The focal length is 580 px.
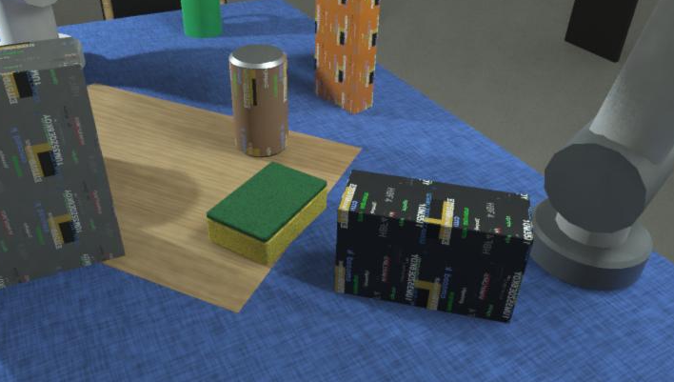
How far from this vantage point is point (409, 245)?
478mm

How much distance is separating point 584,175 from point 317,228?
0.849ft

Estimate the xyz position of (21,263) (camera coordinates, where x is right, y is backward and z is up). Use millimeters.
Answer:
(-279, -511, -64)

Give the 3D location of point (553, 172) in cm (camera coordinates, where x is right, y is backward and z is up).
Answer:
(19.0, -51.3, 1.6)

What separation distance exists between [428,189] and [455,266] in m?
0.069

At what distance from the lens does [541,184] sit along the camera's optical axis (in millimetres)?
679

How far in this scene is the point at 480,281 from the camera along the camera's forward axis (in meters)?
0.484

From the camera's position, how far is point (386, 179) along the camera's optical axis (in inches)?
20.01

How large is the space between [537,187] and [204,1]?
2.089 ft

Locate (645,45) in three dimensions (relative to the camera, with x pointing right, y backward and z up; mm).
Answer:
(233, -439, 110)

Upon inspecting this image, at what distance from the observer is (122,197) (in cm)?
63.1

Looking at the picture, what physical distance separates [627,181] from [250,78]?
389mm

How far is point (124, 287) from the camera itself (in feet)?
1.719

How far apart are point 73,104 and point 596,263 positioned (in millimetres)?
464

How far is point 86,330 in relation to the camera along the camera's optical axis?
1.585 ft

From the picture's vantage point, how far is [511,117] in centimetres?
264.1

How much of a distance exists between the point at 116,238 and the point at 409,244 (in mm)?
273

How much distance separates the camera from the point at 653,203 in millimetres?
2135
